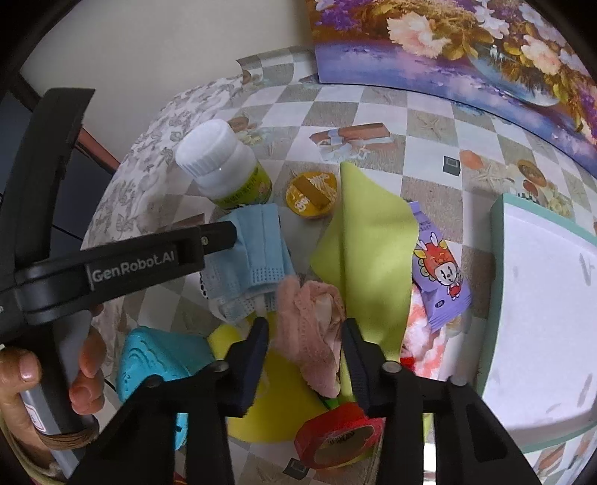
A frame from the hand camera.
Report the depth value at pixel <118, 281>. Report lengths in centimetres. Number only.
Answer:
6.1
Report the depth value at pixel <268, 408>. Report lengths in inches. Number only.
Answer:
5.1
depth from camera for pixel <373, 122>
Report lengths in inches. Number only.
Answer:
9.2
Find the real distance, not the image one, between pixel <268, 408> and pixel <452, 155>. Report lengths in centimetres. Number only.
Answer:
29.6
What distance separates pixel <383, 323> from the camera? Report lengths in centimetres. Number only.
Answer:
12.0
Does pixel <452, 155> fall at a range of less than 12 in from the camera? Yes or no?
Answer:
yes
